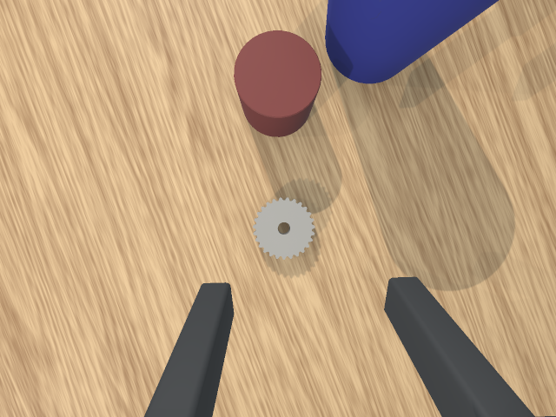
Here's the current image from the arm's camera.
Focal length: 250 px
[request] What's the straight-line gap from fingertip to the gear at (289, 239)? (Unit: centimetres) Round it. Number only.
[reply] 7
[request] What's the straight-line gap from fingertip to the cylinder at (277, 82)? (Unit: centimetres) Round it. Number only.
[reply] 11
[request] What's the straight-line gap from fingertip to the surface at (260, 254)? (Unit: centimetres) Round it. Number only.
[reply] 8
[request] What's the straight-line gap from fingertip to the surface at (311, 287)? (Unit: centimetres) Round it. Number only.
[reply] 9
